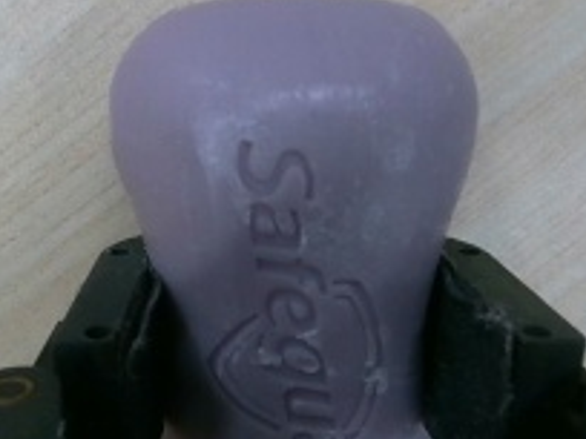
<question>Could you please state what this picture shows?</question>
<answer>The picture shows a close view of a purple bar of soap between two black gripper fingers, against a light surface with a wood-like grain.</answer>
<question>Which is farther from the spot the photo was taken from, the point at <570, 245> or the point at <122, 308>?</question>
<answer>Depth comparison of the point at <570, 245> and the point at <122, 308>: the farther is the point at <570, 245>.</answer>
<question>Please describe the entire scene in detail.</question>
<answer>A purple bar of soap with engraved lettering and a curved outline design extends from the top of the view to the bottom edge. Black gripper fingers are positioned on its left and right sides in the lower part of the image. The background is a light surface with a pattern resembling wood grain.</answer>
<question>what is distance of the point at <280, 127> to the camera</question>
<answer>Along the camera's viewing axis, the point at <280, 127> is 7.2 cm out.</answer>
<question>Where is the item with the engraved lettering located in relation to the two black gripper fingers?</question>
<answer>The item with the engraved lettering is between the two black gripper fingers.</answer>
